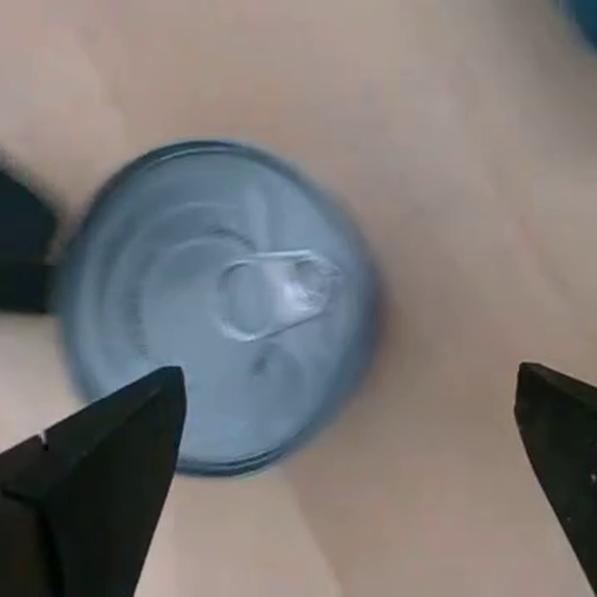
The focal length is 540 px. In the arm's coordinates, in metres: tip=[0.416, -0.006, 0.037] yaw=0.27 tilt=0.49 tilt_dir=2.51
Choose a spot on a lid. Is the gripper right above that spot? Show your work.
Lid: at (219, 282)
Going straight down, the gripper lands at: (392, 365)
Offset right in the picture ≈ -0.047 m
Offset up in the picture ≈ 0.024 m
Picture right, in the arm's axes = (cos(yaw), sin(yaw)) = (cos(0.27), sin(0.27)) = (0.964, 0.267)
Picture up, in the arm's axes = (-sin(yaw), cos(yaw)) = (-0.267, 0.964)
Move = offset right * picture right + offset up * picture up = -0.047 * (0.964, 0.267) + 0.024 * (-0.267, 0.964) = (-0.052, 0.011) m
Goal = tip + move = (0.416, -0.006) + (-0.052, 0.011) = (0.364, 0.005) m
Distance to move = sqrt((-0.052)^2 + 0.011^2) = 0.053 m
Lined up (within 0.02 m)? 0.053 >= 0.02, so no
